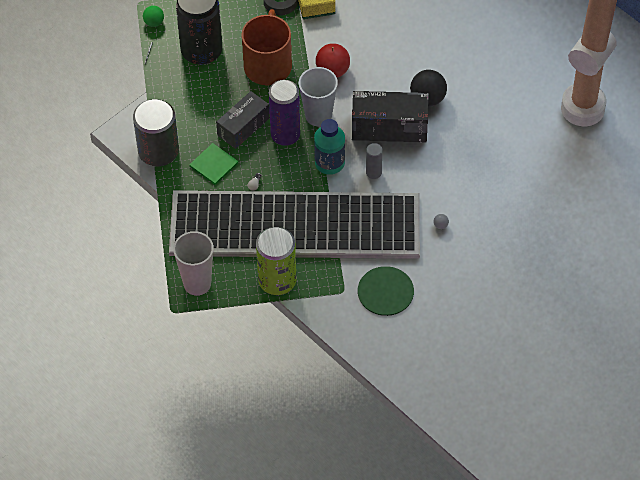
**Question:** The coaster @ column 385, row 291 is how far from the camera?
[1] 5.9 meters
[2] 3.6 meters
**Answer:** 2

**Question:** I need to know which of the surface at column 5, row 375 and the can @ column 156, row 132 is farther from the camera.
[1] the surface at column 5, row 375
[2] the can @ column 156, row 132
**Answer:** 1

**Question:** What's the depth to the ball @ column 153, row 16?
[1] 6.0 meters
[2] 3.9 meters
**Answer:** 2

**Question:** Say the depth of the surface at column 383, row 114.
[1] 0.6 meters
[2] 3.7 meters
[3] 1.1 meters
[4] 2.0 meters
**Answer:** 2

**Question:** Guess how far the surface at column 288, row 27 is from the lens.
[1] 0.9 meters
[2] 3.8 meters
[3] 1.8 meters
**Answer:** 2

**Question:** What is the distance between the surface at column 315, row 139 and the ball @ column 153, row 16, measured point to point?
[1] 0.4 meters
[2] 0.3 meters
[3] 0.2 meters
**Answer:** 1

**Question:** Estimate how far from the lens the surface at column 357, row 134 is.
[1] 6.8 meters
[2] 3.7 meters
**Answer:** 2

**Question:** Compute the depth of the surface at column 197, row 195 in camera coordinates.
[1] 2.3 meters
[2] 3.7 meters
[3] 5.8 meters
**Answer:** 2

